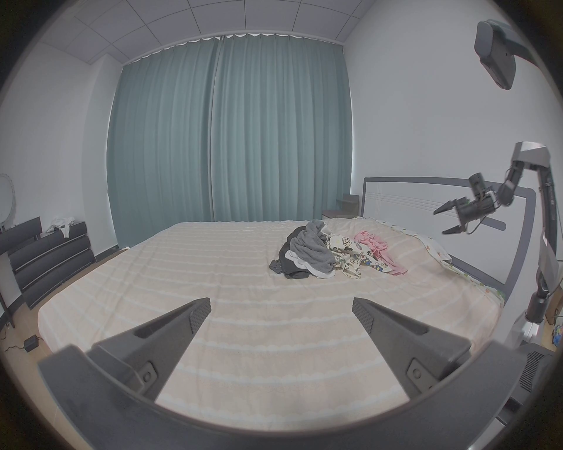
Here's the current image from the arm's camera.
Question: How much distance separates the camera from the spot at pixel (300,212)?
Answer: about 1.80 metres

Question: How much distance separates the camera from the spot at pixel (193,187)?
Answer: about 1.54 metres

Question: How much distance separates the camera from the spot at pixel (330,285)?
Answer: about 0.51 metres

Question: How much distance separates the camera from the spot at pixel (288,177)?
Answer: about 1.67 metres

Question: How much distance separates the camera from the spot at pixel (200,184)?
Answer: about 1.54 metres

